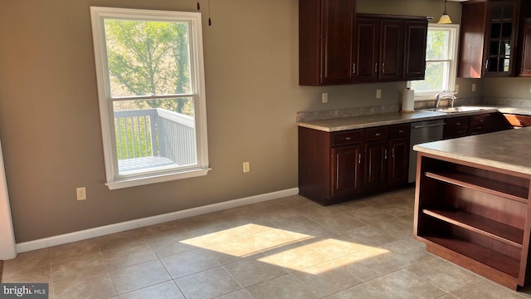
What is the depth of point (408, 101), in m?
5.145
